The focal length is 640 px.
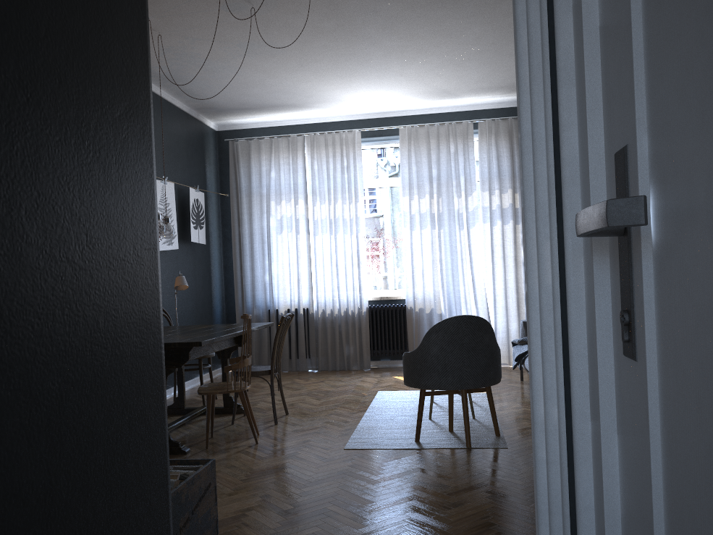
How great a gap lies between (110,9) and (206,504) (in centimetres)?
185

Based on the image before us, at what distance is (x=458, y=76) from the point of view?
6.34 m

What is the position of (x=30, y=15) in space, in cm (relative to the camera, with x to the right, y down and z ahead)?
(-76, -58, 150)

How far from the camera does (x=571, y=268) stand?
765 mm

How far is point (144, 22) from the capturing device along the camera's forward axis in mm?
2087

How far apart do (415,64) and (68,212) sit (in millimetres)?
4811

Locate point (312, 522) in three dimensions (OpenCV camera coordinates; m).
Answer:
(-0.19, 1.12, 2.79)

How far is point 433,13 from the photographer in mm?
4803

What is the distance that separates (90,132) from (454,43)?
170 inches

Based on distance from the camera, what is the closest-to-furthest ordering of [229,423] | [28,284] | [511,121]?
[28,284] → [229,423] → [511,121]

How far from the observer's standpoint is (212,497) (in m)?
2.64

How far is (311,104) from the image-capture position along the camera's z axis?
711 cm

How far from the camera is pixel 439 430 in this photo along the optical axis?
4.33 metres

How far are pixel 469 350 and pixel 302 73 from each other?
133 inches

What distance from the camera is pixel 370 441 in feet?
13.5

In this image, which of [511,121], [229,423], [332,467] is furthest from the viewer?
[511,121]

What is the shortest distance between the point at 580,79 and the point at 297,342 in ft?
22.9

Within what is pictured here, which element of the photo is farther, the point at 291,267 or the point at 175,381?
the point at 291,267

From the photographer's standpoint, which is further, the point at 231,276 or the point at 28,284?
the point at 231,276

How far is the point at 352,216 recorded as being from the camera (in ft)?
24.4

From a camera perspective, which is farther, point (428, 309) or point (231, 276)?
point (231, 276)

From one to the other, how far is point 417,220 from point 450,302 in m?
1.02

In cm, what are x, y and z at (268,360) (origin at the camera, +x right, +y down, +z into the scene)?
(-105, 111, 761)
